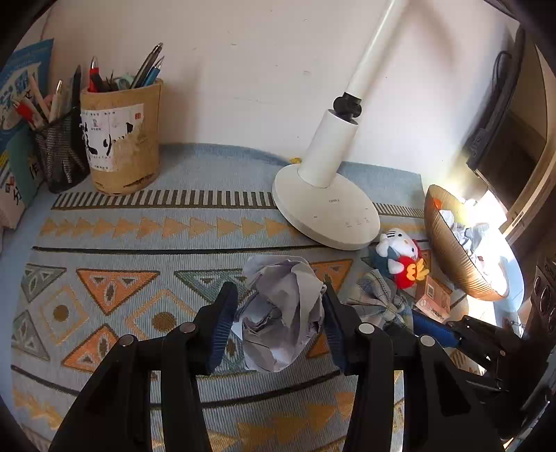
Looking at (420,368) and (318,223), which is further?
(318,223)

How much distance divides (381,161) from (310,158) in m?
0.215

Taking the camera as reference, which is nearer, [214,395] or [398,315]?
[214,395]

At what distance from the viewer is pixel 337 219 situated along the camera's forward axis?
25.1cm

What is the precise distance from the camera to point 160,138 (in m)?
0.253

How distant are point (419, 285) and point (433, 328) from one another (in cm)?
12.3

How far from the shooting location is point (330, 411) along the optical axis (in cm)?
11.9

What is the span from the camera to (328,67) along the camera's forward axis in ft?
0.739

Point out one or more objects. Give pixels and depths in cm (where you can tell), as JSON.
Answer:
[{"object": "tan round pen holder", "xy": [122, 143], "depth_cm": 15.7}, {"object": "black mesh pen cup", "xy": [61, 156]}]

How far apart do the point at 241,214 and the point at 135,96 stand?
0.171 metres

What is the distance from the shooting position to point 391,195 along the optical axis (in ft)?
1.262

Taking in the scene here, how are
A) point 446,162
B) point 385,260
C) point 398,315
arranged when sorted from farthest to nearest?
point 446,162 → point 385,260 → point 398,315

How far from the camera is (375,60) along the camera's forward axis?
163 millimetres

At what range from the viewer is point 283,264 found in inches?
4.02

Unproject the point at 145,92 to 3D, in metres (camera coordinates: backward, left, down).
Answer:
(-0.142, 0.122, -0.131)

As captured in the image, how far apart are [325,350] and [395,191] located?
1.222ft

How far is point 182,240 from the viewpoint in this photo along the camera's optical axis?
188 millimetres

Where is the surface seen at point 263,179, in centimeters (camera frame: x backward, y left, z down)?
(-28.8, 1.7, -7.2)
